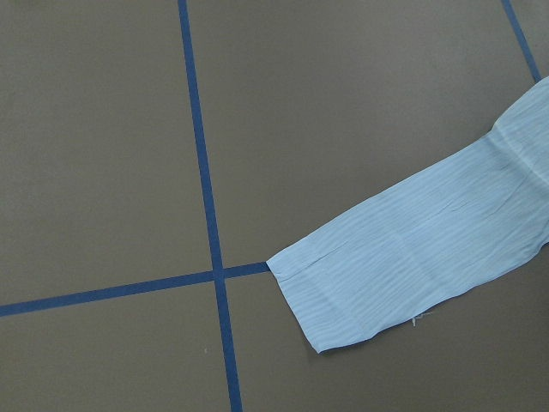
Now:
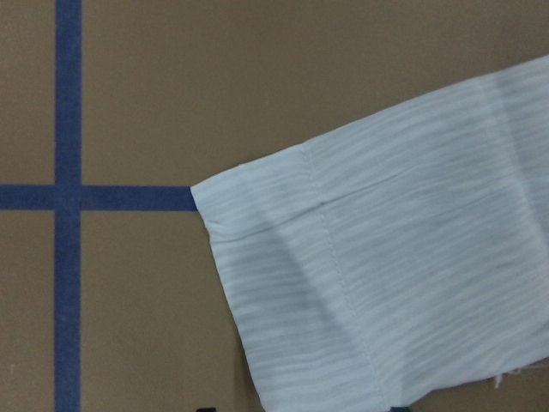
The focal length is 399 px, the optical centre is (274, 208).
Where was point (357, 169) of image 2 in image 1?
[330, 242]
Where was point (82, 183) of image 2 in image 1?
[223, 267]
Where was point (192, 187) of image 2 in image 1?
[267, 261]
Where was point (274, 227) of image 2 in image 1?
[302, 270]
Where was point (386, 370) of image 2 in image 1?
[361, 323]
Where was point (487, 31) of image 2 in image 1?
[370, 179]
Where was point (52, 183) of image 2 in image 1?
[211, 269]
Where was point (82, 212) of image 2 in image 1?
[225, 279]
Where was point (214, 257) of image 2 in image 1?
[280, 288]
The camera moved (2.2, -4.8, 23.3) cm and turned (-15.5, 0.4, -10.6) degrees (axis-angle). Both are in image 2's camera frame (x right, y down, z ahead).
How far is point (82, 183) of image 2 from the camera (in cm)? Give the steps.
Same point in image 1: (223, 267)
Lens distortion: small
Without the rotation = (223, 267) rotated by (15.5, -0.4, 10.6) degrees = (220, 148)
Disparity in x = 220 − 82 = 138 px
Pixels from centre = 220 − 274 = -54 px
Depth = (focal length × move right − pixels from centre × move ahead) ÷ disparity = (399 × 2.2 − (-54) × 23.3) ÷ 138 = (877.8 − (-1258.2)) ÷ 138 = 2136 ÷ 138 = 15.5 cm
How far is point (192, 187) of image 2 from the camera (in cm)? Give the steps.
Same point in image 1: (267, 261)
Lens distortion: small
Without the rotation = (267, 261) rotated by (15.5, -0.4, 10.6) degrees = (265, 151)
Disparity in x = 265 − 192 = 73 px
Pixels from centre = 265 − 274 = -9 px
Depth = (focal length × move right − pixels from centre × move ahead) ÷ disparity = (399 × 2.2 − (-9) × 23.3) ÷ 73 = (877.8 − (-209.7)) ÷ 73 = 1087.5 ÷ 73 = 14.9 cm
